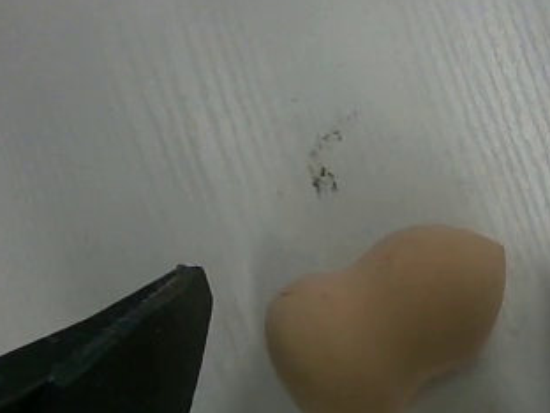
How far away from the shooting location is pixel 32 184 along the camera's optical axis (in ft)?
0.648

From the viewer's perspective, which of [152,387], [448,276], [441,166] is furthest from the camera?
[441,166]

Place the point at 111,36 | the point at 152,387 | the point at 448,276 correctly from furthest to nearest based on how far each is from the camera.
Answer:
the point at 111,36, the point at 448,276, the point at 152,387

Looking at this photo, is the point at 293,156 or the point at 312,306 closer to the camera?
the point at 312,306

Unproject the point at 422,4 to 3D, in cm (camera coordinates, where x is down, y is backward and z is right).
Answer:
(-5.1, -17.1, 3.7)

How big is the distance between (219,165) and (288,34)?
0.038 m

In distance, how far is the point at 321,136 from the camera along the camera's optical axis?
0.177 meters

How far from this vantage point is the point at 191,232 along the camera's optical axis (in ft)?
0.608

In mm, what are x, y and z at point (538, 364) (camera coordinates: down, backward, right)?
(38, -161, 63)

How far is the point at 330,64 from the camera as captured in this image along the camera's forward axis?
0.177 metres

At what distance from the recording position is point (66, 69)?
0.196 m

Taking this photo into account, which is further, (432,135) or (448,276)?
(432,135)

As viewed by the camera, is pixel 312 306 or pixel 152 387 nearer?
pixel 152 387

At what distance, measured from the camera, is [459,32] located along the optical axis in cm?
16.8

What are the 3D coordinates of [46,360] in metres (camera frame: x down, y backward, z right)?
(0.021, -0.099, -0.030)

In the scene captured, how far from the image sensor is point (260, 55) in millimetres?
182

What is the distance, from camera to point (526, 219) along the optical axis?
163 millimetres

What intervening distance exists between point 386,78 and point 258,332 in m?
0.072

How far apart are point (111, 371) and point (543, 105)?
0.379ft

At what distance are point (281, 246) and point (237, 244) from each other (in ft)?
0.038

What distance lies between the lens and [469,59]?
167 millimetres

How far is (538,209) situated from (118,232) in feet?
0.355

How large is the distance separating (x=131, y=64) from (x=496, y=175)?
100 mm
